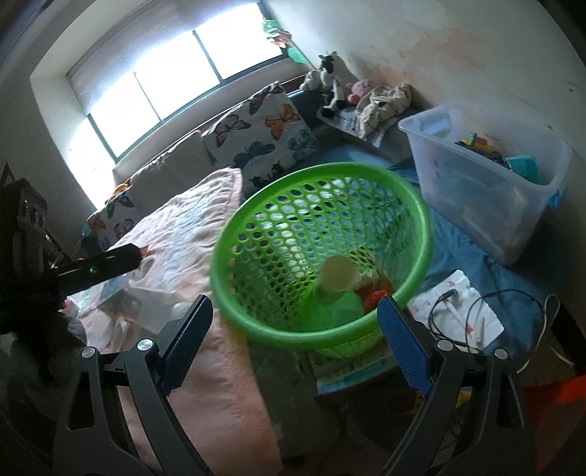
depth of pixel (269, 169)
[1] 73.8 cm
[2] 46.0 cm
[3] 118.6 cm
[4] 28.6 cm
3

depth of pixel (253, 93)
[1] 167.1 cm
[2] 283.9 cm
1

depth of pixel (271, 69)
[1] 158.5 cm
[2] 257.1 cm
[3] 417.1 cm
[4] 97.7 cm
1

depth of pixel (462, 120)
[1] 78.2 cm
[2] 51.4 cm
2

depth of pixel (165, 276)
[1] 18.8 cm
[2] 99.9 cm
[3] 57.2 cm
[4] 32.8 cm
4

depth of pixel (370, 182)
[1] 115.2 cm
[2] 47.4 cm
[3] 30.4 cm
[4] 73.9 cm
3

